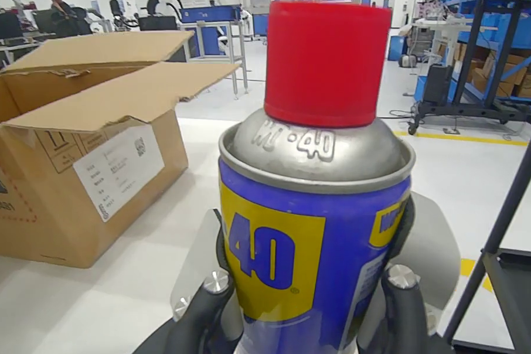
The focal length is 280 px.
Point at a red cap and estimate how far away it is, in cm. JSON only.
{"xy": [326, 52], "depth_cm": 6.5}
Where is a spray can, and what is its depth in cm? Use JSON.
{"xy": [315, 179], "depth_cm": 7.3}
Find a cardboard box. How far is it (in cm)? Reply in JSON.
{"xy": [50, 153], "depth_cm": 24.1}
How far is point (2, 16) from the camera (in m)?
2.970
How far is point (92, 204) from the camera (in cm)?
29.2
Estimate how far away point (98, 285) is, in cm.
27.8
